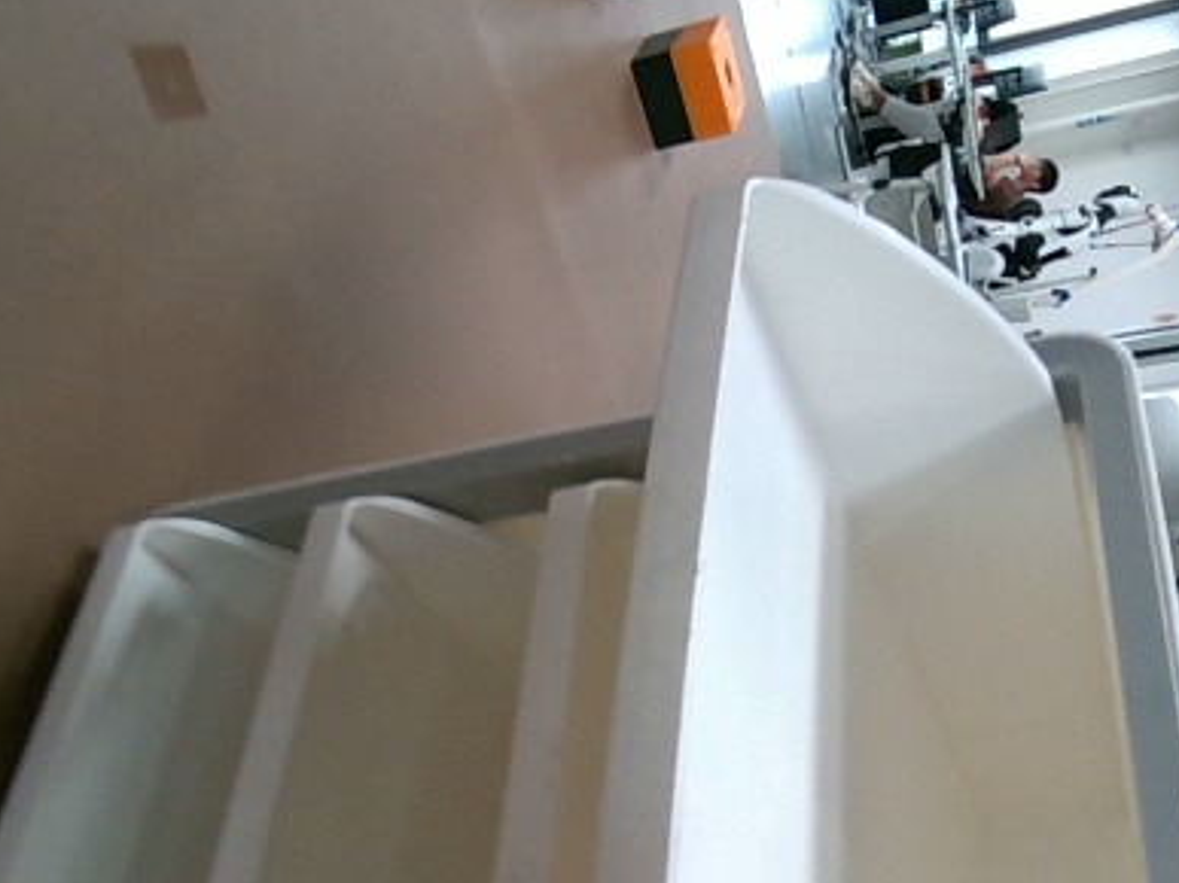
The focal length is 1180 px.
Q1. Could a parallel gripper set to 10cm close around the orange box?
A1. Yes

